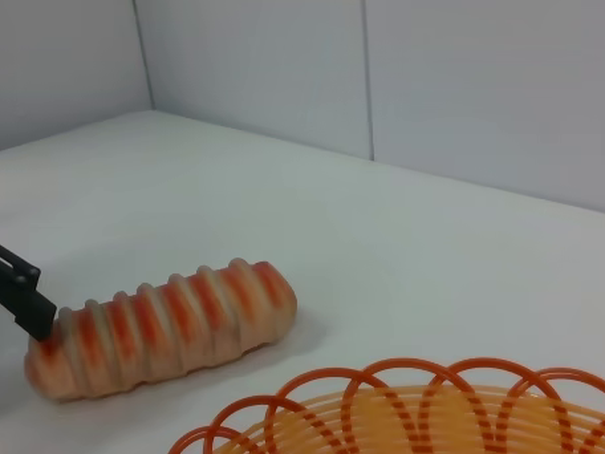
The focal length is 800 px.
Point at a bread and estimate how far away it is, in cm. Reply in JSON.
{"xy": [163, 329], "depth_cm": 41.2}
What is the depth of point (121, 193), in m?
0.739
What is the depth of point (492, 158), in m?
0.604
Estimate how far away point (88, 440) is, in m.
0.393
